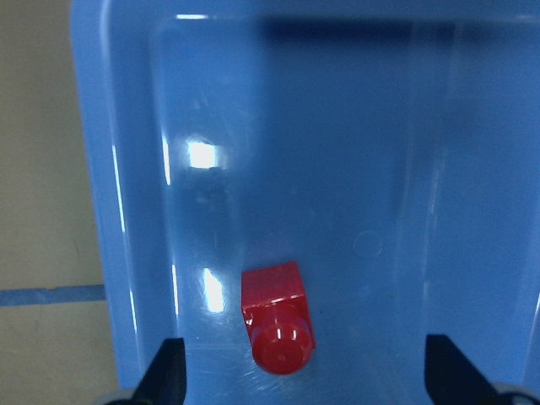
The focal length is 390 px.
**How far to the left or right of where the gripper is pointing is the knob-topped red block located at 274,301? Round it.**
left by 1 centimetre

**What vertical offset, in the gripper frame, lies between the knob-topped red block located at 274,301 and the gripper's approach axis? Round it.**
up by 1 centimetre

**Measured only along the gripper's pointing direction, how far away from the fingertips is the knob-topped red block located at 274,301? Round it.**
2 centimetres

